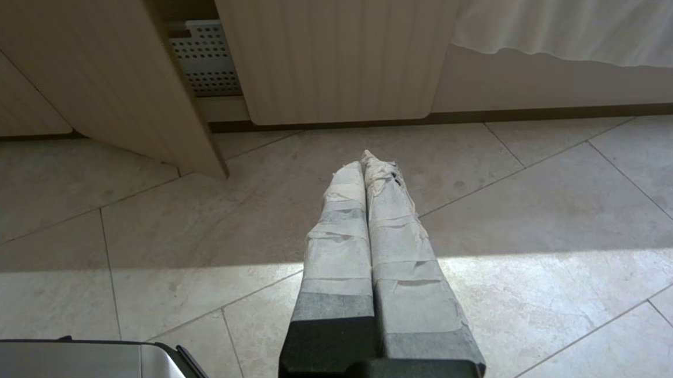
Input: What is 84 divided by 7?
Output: 84 divided by 7 is 12.
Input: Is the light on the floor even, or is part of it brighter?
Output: Part of it is brighter, lit by sunlight.
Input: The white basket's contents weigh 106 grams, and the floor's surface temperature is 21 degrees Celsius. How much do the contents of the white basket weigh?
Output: 106 grams
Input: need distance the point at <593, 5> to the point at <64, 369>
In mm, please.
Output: 971 millimeters
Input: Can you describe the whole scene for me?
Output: The view looks down at a pale tiled floor, with a gripper wrapped in worn, light-coloured tape reaching in from the bottom. Light wooden panels stand along the top left, with a white perforated basket behind them, and white fabric hangs at the top right. A grey and black object sits in the bottom left corner.
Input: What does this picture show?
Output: It shows a taped gripper above a light tiled floor, facing wooden panels with a white perforated basket showing through an opening.
